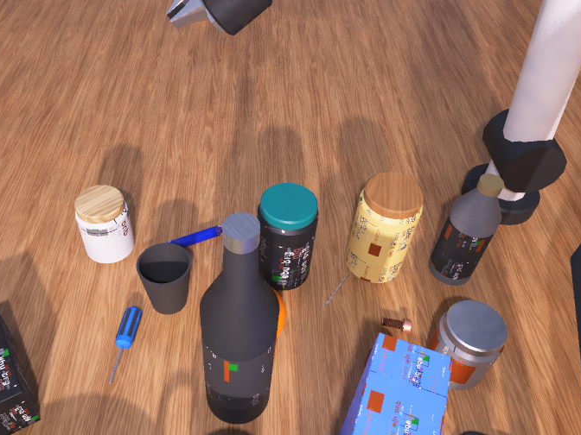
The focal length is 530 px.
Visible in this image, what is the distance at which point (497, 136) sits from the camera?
820 mm

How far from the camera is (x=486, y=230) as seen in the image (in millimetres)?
688

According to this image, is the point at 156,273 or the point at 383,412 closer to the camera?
the point at 383,412

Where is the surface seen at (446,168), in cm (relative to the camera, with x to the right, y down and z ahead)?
(28.2, -8.8, 95.9)

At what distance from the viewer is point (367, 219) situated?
0.685 metres

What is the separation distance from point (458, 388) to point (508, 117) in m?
0.401

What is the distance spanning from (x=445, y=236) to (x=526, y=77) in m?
0.243

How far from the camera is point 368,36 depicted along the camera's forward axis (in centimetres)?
127.8

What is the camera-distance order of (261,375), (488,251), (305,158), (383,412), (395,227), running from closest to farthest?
(383,412) → (261,375) → (395,227) → (488,251) → (305,158)

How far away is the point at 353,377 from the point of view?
2.175 feet

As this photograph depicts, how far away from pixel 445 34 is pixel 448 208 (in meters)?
0.624

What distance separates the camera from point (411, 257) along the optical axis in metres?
0.807

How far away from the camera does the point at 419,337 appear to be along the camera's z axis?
2.335ft

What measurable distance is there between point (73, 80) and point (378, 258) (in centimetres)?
72.9

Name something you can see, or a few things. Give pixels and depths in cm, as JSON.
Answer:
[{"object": "jar", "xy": [469, 341], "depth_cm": 60.0}, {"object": "bolt", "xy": [398, 324], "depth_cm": 70.7}, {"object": "bottle", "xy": [467, 232], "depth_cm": 69.8}, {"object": "cup", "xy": [165, 270], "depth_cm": 71.0}]

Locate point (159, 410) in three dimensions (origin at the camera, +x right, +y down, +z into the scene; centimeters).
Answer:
(-15.3, 22.6, 61.4)

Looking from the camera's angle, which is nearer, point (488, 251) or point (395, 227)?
point (395, 227)

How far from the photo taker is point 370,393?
41.7cm
